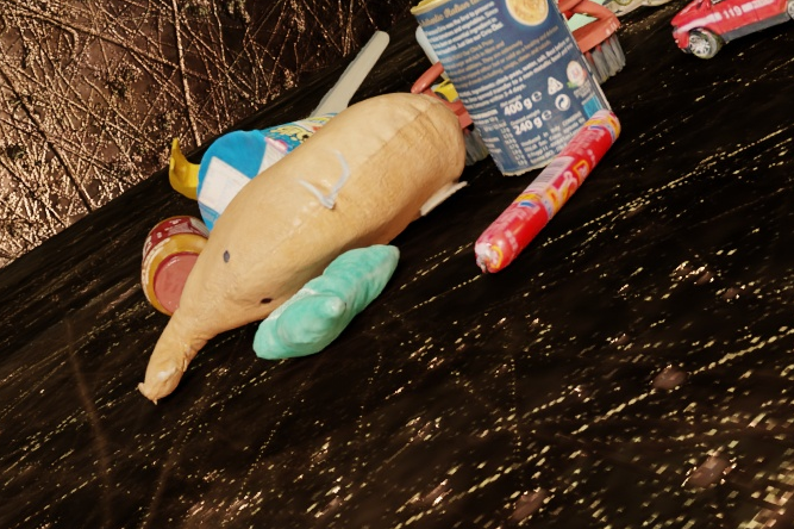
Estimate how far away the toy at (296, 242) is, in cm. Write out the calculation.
Edge pixels: (138, 387), (463, 138)
Real size ≈ 22.8 cm
Size in pixels = √((463 − 138)² + (387 − 138)²) = 409 px
Focal length ≈ 1090 px
Depth = focal length × real size ÷ size in pixels = 1090 × 22.8 ÷ 409 = 60.8 cm
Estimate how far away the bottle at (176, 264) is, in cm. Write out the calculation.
Edge pixels: (193, 216), (154, 308)
Real size ≈ 7.2 cm
Size in pixels = √((193 − 154)² + (308 − 216)²) = 100 px
Depth = focal length × real size ÷ size in pixels = 1090 × 7.2 ÷ 100 = 78.5 cm
